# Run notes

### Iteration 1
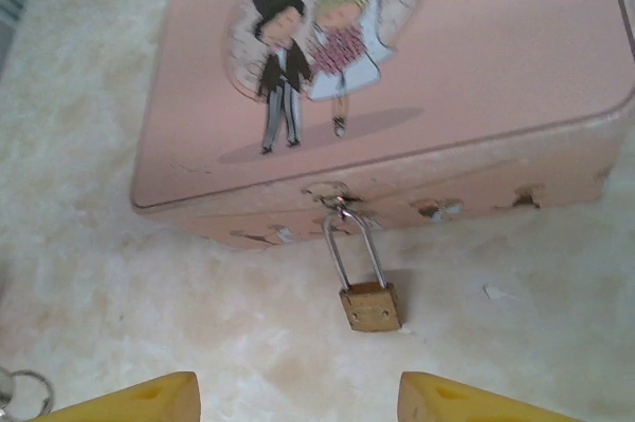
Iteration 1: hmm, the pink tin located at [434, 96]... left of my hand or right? Hmm, right.

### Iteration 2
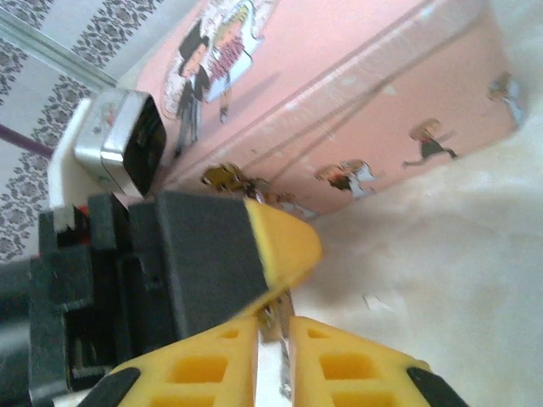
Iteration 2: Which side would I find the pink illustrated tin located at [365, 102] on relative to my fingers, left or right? Easy: right.

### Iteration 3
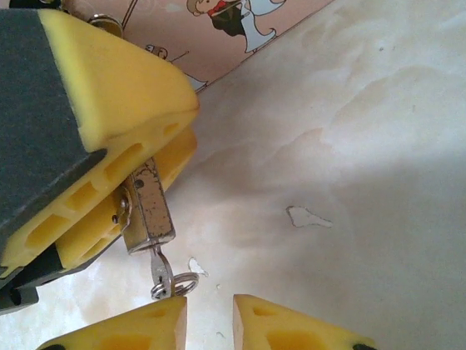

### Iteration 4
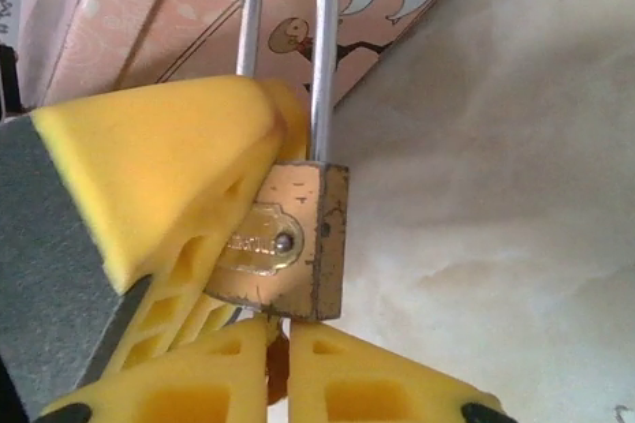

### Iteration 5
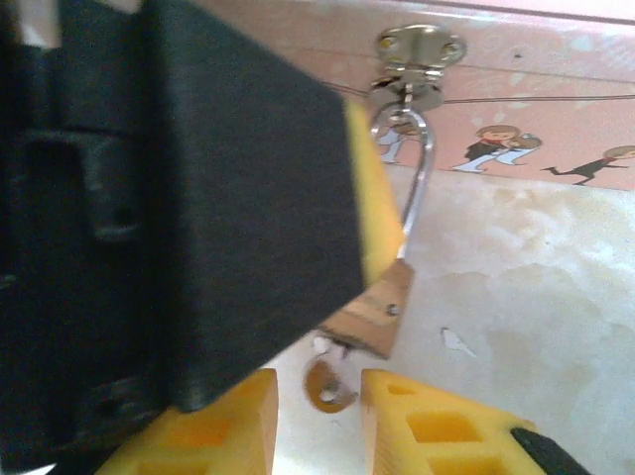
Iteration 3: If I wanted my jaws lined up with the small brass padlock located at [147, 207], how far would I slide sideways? Best guess: 1.6 cm left.
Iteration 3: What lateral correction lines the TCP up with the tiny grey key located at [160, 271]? 1.5 cm left.

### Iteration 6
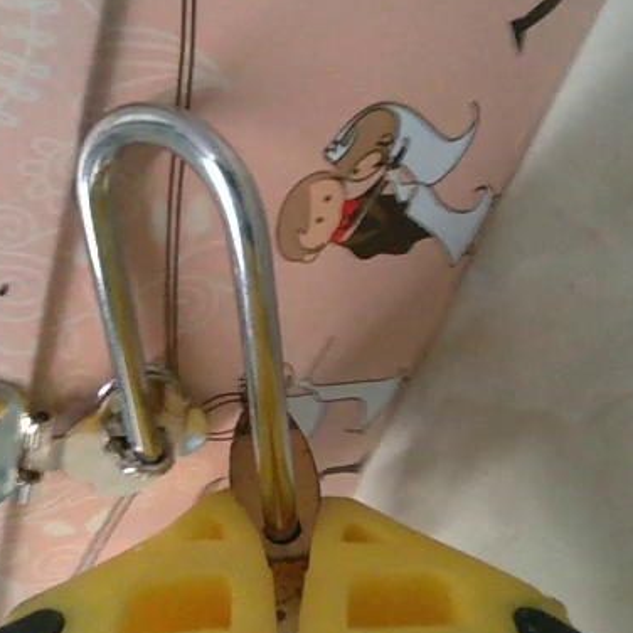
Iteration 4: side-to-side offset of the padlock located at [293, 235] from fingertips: 0.3 cm right, approximately.
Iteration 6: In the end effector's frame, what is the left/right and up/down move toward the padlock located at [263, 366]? Approximately 0.2 cm left and 3.0 cm up.
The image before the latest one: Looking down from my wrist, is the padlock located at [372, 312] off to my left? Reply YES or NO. NO
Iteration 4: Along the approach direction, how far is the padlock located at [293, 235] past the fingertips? 0.6 cm or so.
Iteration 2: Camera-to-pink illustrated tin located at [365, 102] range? The pink illustrated tin located at [365, 102] sits about 12.9 cm away.
